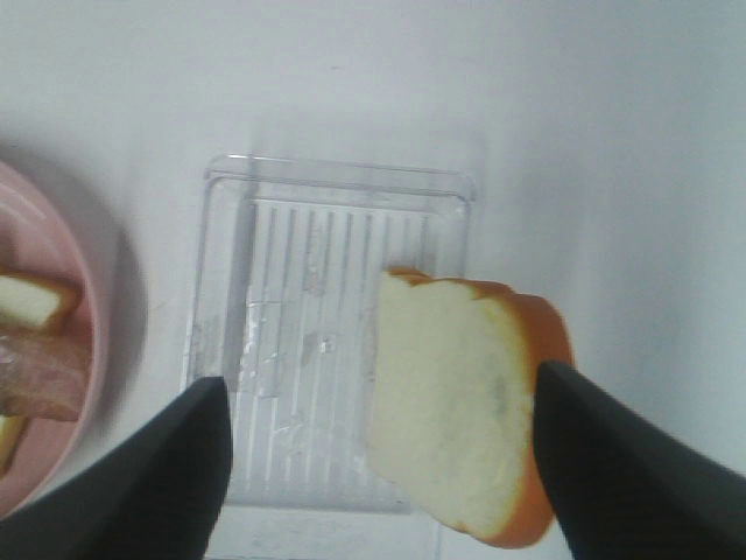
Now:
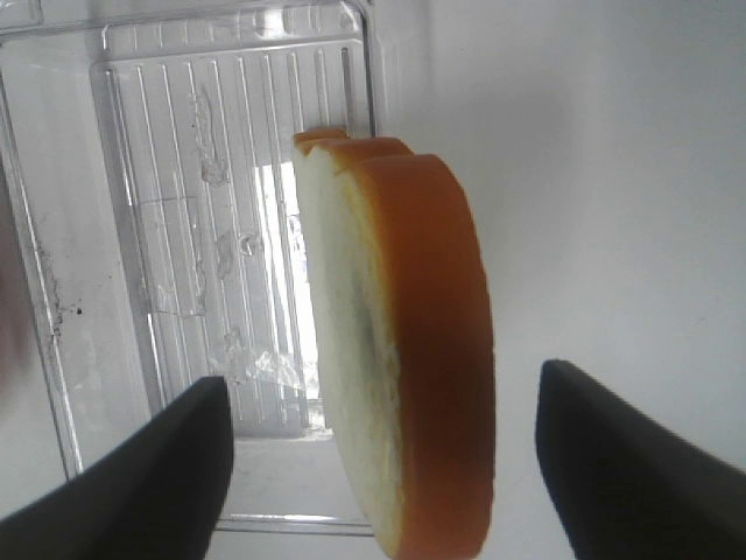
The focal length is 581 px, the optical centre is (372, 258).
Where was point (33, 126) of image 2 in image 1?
[178, 233]
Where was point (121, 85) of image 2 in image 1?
[258, 216]
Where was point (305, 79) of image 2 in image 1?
[394, 234]
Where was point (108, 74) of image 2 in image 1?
[252, 207]
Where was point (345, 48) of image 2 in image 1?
[426, 217]
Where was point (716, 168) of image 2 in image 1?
[653, 334]
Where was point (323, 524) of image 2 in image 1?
out of view
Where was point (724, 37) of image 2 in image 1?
[660, 254]
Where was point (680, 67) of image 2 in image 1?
[633, 267]
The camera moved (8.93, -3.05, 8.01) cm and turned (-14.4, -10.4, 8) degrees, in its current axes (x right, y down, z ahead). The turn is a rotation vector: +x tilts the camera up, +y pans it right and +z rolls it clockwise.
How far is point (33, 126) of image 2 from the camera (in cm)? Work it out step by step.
Match in image 1: (178, 233)
Lens distortion: small
Corrected for the turn = (178, 233) rotated by (14.4, 10.4, -8) degrees = (273, 107)
Parallax in x = 273 - 33 = 240 px
Pixels from centre = 273 - 372 = -99 px
Depth = (focal length * move right - pixels from centre * move ahead) / parallax = (581 * 8.93 - (-99) * 8.01) / 240 = (5188.33 - (-792.99)) / 240 = 5981.32 / 240 = 24.9 cm
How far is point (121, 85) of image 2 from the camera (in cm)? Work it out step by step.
Match in image 1: (258, 216)
Lens distortion: small
Corrected for the turn = (258, 216) rotated by (14.4, 10.4, -8) degrees = (347, 75)
Parallax in x = 347 - 121 = 226 px
Pixels from centre = 347 - 372 = -25 px
Depth = (focal length * move right - pixels from centre * move ahead) / parallax = (581 * 8.93 - (-25) * 8.01) / 226 = (5188.33 - (-200.25)) / 226 = 5388.58 / 226 = 23.8 cm
